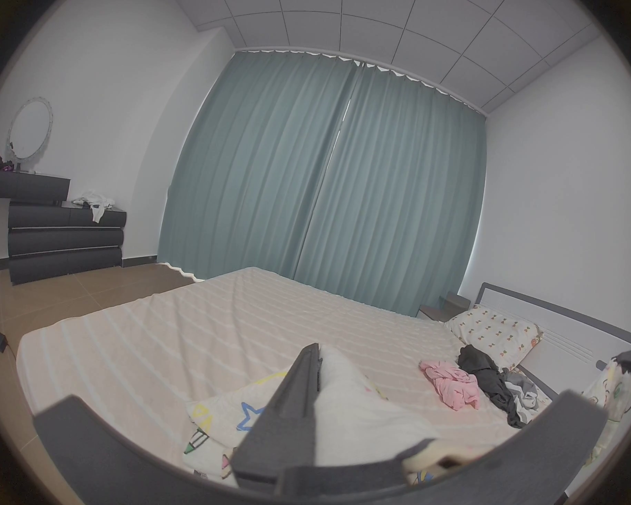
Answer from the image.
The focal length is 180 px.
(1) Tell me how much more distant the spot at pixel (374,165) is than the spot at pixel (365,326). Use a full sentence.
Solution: The spot at pixel (374,165) is farther from the camera than the spot at pixel (365,326) by 1.9 feet.
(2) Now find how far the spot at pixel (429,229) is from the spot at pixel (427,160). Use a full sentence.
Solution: The estimated distance from the spot at pixel (429,229) to the spot at pixel (427,160) is 2.3 feet.
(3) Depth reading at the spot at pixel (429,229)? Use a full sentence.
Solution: The estimated depth of the spot at pixel (429,229) from the camera is 4.9 feet.
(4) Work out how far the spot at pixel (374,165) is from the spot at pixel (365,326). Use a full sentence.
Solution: In the real scene, the spot at pixel (374,165) and the spot at pixel (365,326) are separated by 4.4 feet, point to point.
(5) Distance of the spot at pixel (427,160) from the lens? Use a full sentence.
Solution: Looking through the camera, the spot at pixel (427,160) is about 4.8 feet away.
